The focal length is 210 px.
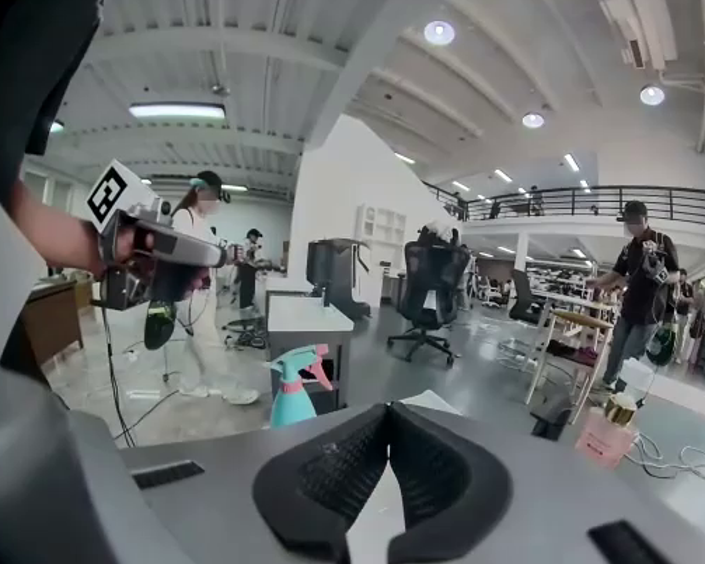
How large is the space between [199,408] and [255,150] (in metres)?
4.23

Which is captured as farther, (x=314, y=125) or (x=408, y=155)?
(x=408, y=155)

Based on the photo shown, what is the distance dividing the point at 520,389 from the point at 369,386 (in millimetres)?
1238

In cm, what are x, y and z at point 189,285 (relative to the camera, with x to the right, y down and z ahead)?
(-20.1, 0.2, 23.7)

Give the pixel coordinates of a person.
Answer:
[637,305]

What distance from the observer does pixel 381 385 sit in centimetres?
140.8

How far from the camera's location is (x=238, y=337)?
2.65 m

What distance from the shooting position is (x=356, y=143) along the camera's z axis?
377.2cm

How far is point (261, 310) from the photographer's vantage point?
123.12 inches

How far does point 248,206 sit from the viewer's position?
5.33 m

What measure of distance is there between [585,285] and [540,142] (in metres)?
4.65

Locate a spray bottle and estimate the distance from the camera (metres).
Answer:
[293, 383], 0.292 metres

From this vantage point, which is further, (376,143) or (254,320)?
(376,143)

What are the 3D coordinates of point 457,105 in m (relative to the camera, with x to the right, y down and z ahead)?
(3.140, -5.801, 5.300)

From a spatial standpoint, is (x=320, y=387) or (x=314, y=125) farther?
(x=314, y=125)

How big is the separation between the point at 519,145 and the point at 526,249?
3646mm

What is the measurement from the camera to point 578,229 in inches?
139.12

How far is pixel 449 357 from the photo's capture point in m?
1.75

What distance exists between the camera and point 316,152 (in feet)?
10.13
